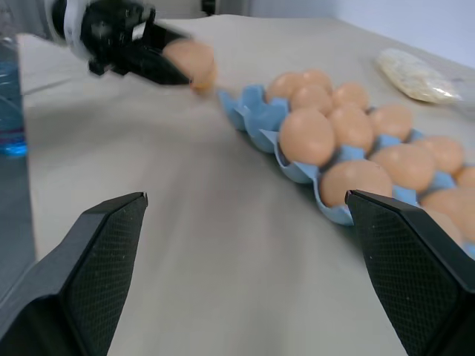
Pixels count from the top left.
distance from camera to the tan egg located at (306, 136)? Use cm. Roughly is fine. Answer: Approximately 22 centimeters
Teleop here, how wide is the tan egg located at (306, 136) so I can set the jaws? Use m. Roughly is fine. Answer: Approximately 0.04 meters
